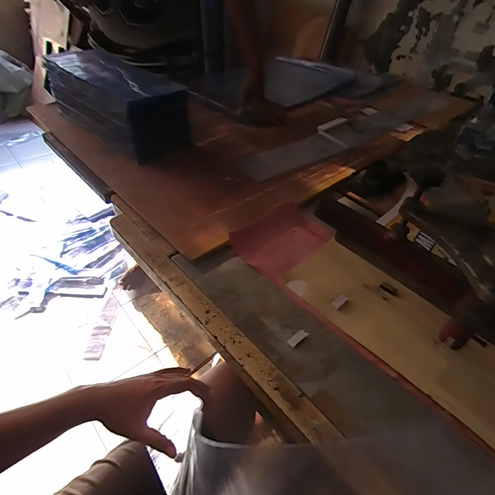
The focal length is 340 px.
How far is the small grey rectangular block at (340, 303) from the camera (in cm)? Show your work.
Opposite edges: (333, 308), (346, 296)
Real size ≈ 2.6 cm
Size in the image = sqrt((346 - 333)^2 + (308 - 296)^2) = 18 px
Distance = focal length * real size / size in the image = 340 * 2.6 / 18 = 49.1 cm
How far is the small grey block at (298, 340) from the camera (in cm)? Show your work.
Opposite edges: (289, 345), (305, 331)
Real size ≈ 3.0 cm
Size in the image = sqrt((305 - 289)^2 + (345 - 331)^2) = 21 px
Distance = focal length * real size / size in the image = 340 * 3.0 / 21 = 48.6 cm
